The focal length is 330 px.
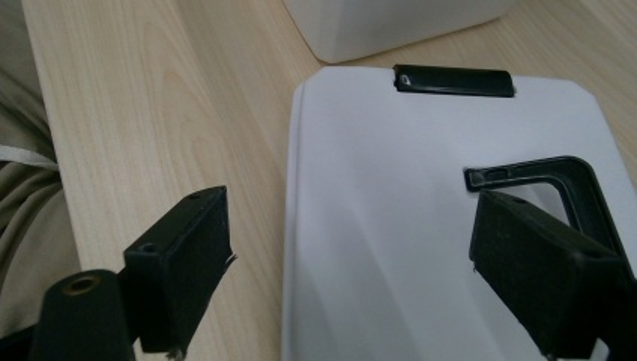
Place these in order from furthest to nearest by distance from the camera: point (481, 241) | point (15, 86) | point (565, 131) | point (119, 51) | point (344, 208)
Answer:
point (15, 86) > point (119, 51) > point (565, 131) > point (344, 208) > point (481, 241)

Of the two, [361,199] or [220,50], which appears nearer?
[361,199]

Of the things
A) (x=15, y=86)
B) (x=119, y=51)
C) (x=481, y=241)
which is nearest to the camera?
(x=481, y=241)

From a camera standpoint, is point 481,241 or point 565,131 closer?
point 481,241

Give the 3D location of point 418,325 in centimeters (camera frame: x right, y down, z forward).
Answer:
(4.2, 6.1, 13.6)

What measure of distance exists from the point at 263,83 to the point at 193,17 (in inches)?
2.81

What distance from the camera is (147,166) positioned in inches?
7.06

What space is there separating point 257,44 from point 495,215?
0.18 meters

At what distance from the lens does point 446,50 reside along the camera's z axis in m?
0.23

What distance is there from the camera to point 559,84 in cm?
18.9

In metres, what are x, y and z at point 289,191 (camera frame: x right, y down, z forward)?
(-0.014, 0.006, 0.163)

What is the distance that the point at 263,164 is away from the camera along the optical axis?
0.610ft

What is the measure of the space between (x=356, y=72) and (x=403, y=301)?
119 mm

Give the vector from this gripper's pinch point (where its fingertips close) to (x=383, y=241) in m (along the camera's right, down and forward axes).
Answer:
(0.021, 0.021, 0.034)

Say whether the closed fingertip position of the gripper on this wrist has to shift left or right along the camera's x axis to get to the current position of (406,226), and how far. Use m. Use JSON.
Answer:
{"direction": "right", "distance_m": 0.032}

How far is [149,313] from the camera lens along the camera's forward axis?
0.07m

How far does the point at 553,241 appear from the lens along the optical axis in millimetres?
69

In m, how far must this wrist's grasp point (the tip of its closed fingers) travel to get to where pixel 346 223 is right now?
0.04

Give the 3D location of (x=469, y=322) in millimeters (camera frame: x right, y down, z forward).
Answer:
(64, 60, 138)

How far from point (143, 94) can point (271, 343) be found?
0.520 ft

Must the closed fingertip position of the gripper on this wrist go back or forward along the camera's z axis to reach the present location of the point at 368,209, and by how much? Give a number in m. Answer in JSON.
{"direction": "forward", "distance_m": 0.039}

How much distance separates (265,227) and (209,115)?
0.08m

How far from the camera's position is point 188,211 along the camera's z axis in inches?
3.20

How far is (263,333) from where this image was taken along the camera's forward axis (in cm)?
15.5

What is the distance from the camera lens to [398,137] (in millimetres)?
167

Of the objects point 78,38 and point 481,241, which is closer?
point 481,241

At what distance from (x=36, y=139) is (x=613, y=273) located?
1.260 ft
